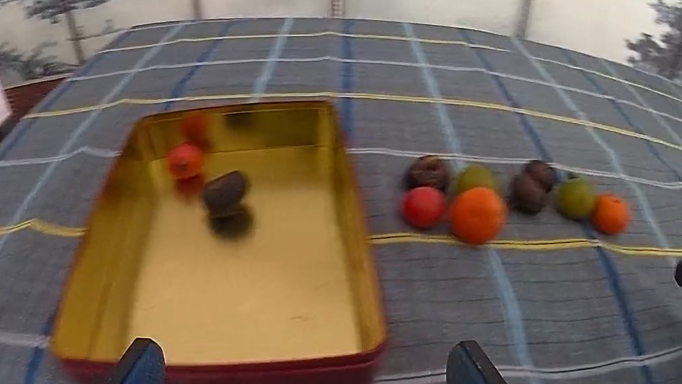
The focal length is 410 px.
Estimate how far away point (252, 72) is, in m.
0.495
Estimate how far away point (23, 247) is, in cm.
29.0
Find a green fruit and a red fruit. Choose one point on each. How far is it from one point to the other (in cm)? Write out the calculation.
Green fruit: at (574, 193), depth ≈ 28.6 cm
Red fruit: at (422, 205), depth ≈ 28.5 cm
Offset across the image ≈ 14.1 cm
Depth offset = 28.6 - 28.5 = 0.1 cm
Straight-line distance = √(offset across the image² + depth offset²) = √(14.1² + 0.1²) = 14.1 cm
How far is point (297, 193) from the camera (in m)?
0.329
